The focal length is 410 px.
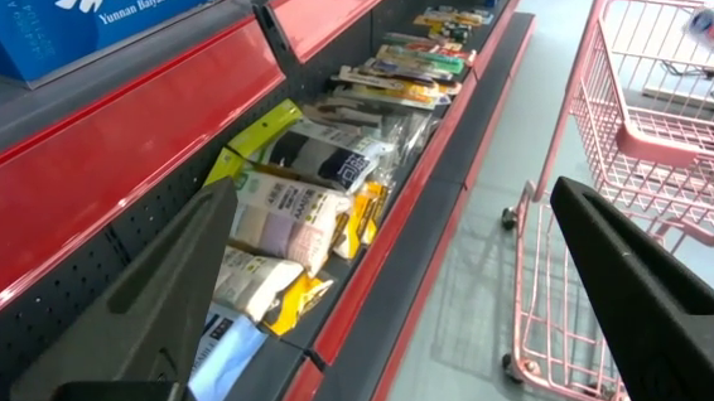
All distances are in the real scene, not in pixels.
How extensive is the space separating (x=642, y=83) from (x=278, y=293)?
2.25 metres

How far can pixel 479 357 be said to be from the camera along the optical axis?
1.04 meters

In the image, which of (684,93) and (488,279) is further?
(684,93)

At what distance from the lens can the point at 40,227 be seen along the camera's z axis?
0.15 m

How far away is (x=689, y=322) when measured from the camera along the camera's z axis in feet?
0.24

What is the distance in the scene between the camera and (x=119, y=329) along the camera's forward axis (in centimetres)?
7.6

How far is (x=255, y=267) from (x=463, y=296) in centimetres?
75.6

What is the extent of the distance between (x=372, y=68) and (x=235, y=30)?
90.2 centimetres

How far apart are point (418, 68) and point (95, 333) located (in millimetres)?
1078

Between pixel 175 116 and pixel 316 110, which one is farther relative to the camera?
pixel 316 110

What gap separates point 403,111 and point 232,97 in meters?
0.65

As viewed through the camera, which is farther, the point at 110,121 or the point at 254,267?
the point at 254,267

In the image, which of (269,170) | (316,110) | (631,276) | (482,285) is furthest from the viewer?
(482,285)

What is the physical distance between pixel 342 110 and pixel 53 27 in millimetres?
694

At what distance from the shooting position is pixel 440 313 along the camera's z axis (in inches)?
44.25

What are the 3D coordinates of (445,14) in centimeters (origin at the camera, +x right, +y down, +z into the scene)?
(28.6, -59.0, 132.2)

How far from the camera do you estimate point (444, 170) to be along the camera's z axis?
1327 mm

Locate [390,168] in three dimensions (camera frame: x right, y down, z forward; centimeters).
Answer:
(5.9, -5.4, 70.9)

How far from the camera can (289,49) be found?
25.8cm

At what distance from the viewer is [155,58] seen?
0.640 ft

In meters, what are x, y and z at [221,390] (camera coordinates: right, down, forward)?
(-0.155, 0.219, 0.479)

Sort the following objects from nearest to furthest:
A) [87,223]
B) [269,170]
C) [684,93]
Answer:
[87,223]
[269,170]
[684,93]

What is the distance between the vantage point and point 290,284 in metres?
0.58
